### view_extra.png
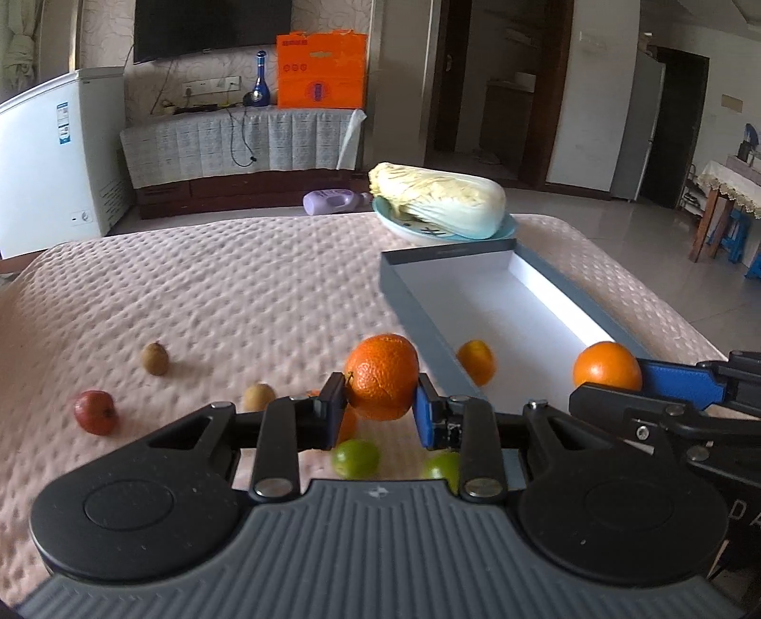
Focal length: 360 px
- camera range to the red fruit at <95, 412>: 7.0 inches
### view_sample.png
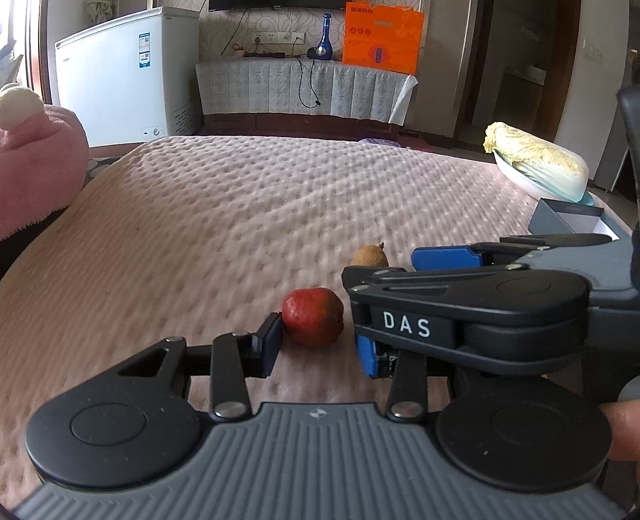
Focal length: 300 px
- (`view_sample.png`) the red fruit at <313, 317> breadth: 1.2 inches
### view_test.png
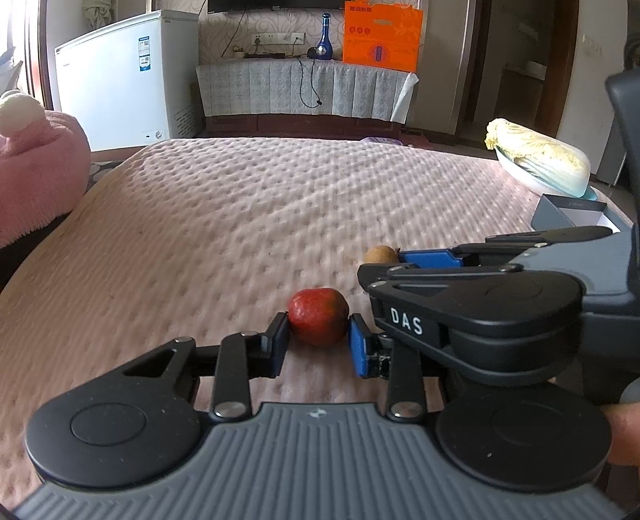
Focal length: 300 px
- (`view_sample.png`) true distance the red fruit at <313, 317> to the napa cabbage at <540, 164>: 17.4 inches
